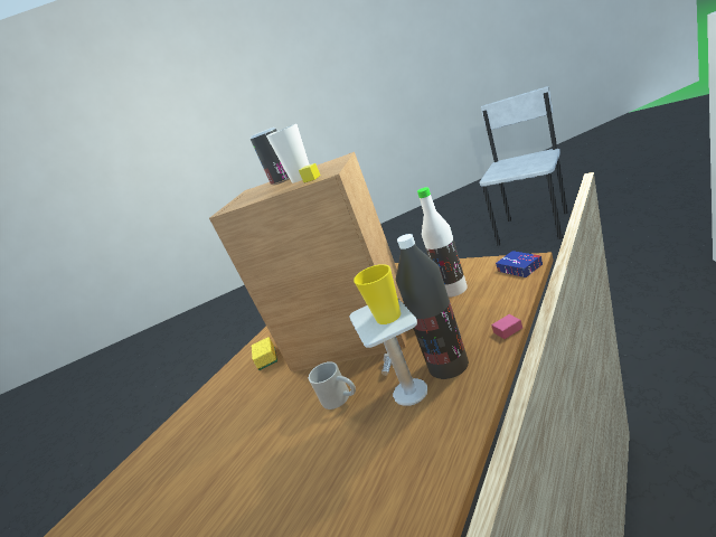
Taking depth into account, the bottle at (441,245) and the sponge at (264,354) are 55.9 cm apart.
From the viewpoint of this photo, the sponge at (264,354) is 115.4 cm away.
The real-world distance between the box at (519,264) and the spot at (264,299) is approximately 66.5 cm.
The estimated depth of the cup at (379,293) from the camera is 73.6 cm.
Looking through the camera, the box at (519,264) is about 111.3 cm away.
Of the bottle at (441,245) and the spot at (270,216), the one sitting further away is the bottle at (441,245).
